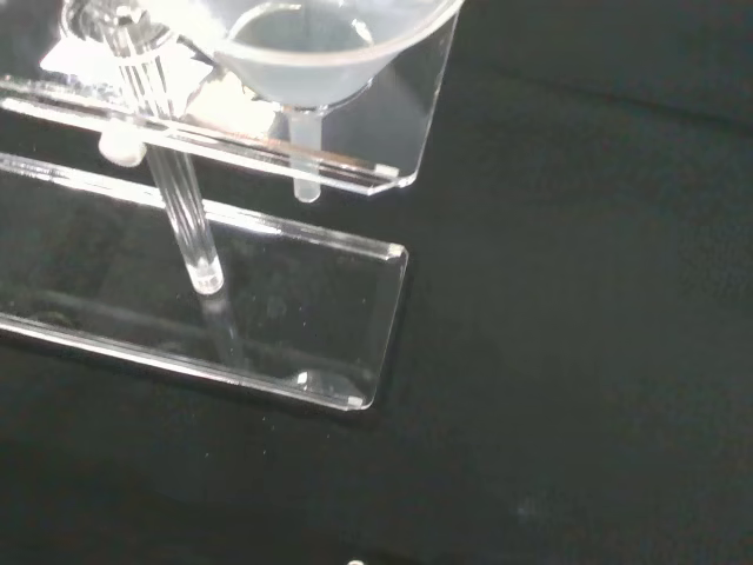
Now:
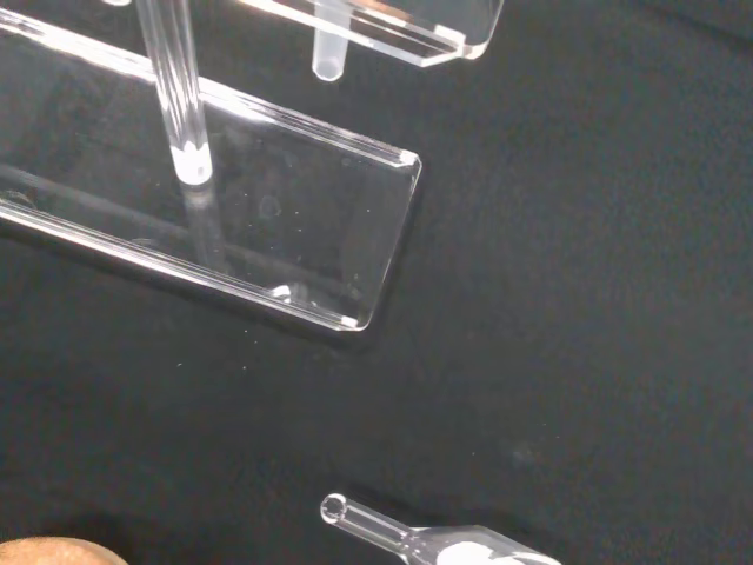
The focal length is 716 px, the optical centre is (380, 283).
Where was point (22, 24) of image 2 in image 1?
[53, 172]
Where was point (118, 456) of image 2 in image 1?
[158, 544]
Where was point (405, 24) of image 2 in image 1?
[353, 168]
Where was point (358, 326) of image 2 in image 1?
[363, 405]
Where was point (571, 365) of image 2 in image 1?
[562, 421]
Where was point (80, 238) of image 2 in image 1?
[113, 350]
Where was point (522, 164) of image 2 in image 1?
[499, 243]
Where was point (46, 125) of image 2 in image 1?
[78, 256]
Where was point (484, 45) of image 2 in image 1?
[414, 174]
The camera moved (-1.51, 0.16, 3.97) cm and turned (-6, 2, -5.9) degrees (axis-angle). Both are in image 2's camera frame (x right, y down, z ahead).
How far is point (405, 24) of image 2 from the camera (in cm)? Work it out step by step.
Match in image 1: (353, 168)
Lens distortion: small
With the camera's turn undone = (353, 168) rotated by (6, -2, 5.9) degrees = (343, 86)
Disparity in x = 343 - 405 = -62 px
Pixels from centre = 343 - 380 = -37 px
Depth = (focal length × move right - pixels from centre × move ahead) / disparity = (716 × (-1.51) - (-37) × 3.97) / (-62) = (-1081.16 - (-146.89)) / (-62) = -934.27 / (-62) = 15.1 cm
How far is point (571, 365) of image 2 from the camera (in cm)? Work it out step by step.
Match in image 1: (562, 421)
Lens distortion: small
With the camera's turn undone = (562, 421) rotated by (6, -2, 5.9) degrees = (522, 360)
Disparity in x = 522 - 571 = -49 px
Pixels from centre = 522 - 380 = 142 px
Depth = (focal length × move right - pixels from centre × move ahead) / disparity = (716 × (-1.51) - 142 × 3.97) / (-49) = (-1081.16 - 563.74) / (-49) = -1644.9 / (-49) = 33.6 cm
